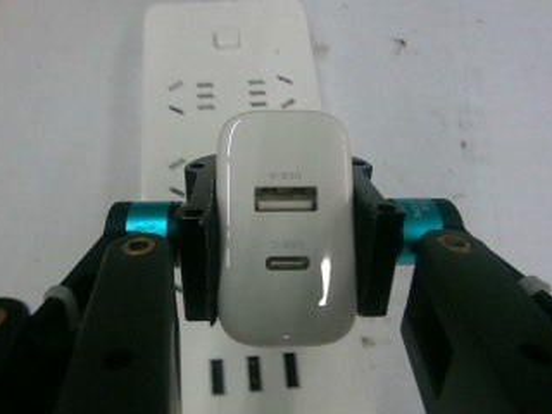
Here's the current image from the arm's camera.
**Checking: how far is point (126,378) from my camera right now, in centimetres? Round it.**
Approximately 5 centimetres.

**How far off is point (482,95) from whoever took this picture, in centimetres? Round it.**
Approximately 23 centimetres.

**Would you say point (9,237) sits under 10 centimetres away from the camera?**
No.

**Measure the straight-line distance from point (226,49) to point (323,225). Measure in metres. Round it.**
Approximately 0.13 metres.

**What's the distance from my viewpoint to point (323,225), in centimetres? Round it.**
Approximately 10 centimetres.

